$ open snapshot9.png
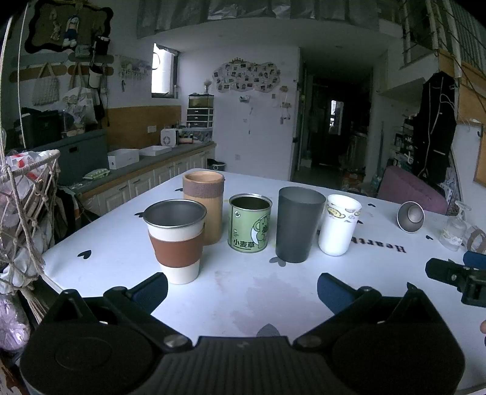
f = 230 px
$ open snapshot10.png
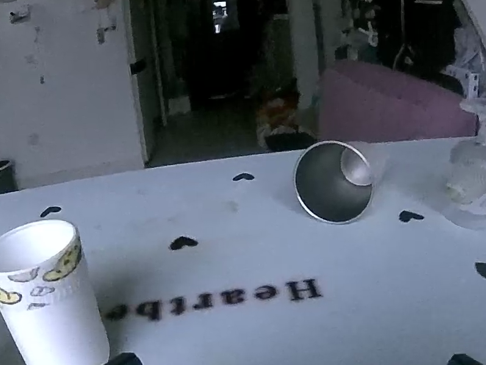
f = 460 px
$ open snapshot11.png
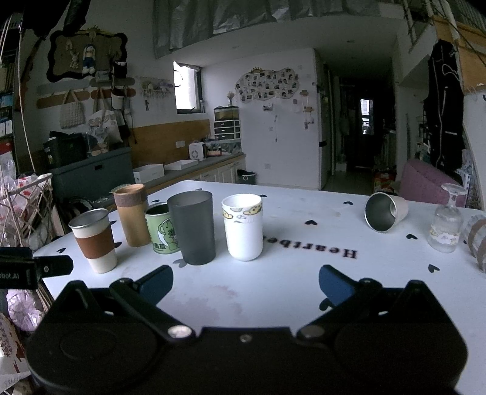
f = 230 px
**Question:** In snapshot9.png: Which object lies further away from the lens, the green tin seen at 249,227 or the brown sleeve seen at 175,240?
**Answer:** It would be the green tin.

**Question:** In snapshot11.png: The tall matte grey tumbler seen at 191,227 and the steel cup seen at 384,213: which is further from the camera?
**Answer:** The steel cup is further away.

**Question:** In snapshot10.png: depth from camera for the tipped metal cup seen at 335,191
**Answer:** It's about 47.2 cm away.

